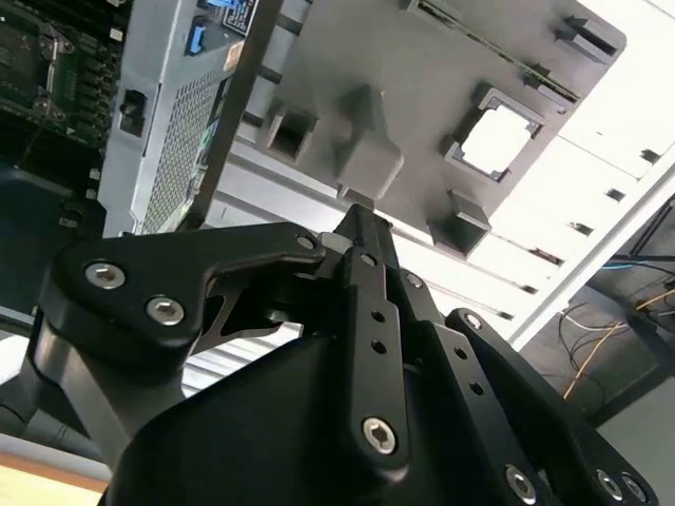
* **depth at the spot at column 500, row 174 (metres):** 0.346
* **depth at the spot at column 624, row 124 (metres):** 0.337
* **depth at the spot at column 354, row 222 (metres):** 0.154
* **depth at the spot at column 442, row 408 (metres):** 0.081
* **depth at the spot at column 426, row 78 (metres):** 0.318
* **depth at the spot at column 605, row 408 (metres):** 1.730
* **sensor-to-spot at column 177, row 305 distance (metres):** 0.073
